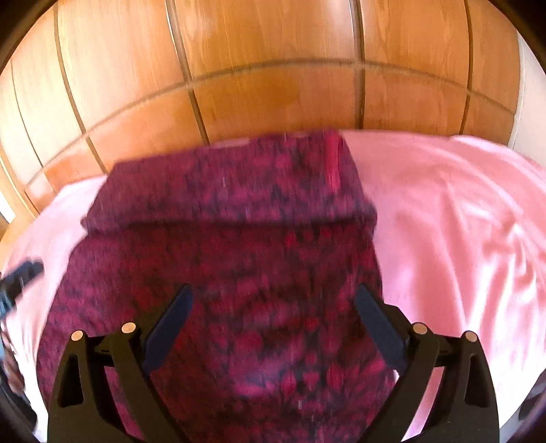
Prompt: From the camera, how far is the point at (398, 86) in centimeters? Answer in a sentence.
Response: The camera is 31.8 cm from the point at (398, 86).

Prompt: Is the point at (421, 328) at a shallower depth than the point at (206, 347)? Return a boolean.
Response: True

Prompt: Estimate depth: the point at (448, 250). In centimeters, please. Answer in a sentence.
Response: The camera is 15.2 cm from the point at (448, 250).

Prompt: Measure the point at (278, 351) to the point at (448, 250), straight line. In centimeters, please. Answer in a sentence.
Response: They're about 18.2 cm apart.

Prompt: Is the point at (278, 351) at a shallower depth than the point at (114, 155)? Return a boolean.
Response: True

Prompt: Distance of the point at (215, 115) from the lens in centimeters? Tell me briefly.
Response: About 39.4 cm.

